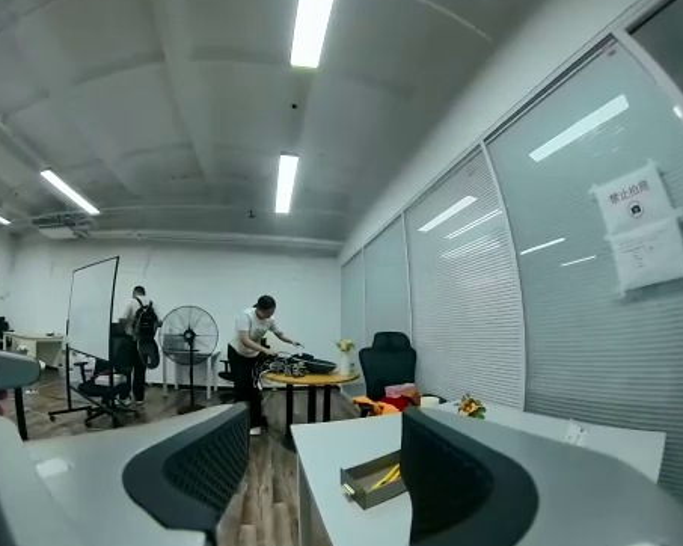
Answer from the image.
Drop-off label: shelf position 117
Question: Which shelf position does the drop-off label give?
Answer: Shelf position 117

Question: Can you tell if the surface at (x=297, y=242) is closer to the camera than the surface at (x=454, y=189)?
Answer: No.

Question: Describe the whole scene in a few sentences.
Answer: This is a wide-angle view of an office-like room with white walls, strip lights on the ceiling and glass partitions with blinds on the right. One person leans over a round wooden-topped table covered with dark items, while another wearing a backpack stands near a whiteboard and a large fan. In the foreground, dark gripper jaws frame a white table with an open tray holding something yellow.

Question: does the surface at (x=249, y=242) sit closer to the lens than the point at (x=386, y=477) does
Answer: No.

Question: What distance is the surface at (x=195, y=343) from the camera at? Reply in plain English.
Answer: Looks like 2.58 m.

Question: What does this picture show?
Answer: It shows a room with two people, tables, chairs, a whiteboard and a large standing fan, seen past a pair of dark gripper jaws.

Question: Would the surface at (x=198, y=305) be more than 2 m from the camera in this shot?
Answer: Yes.

